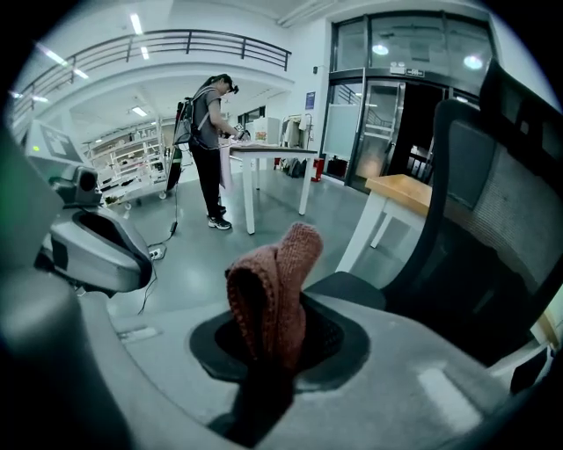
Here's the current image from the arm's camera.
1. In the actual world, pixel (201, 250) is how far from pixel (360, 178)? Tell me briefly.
approx 302.4 centimeters
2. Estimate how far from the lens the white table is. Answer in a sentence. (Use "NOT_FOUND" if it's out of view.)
I'd estimate 86.6 centimeters.
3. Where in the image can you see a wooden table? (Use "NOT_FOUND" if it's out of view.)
(400, 190)
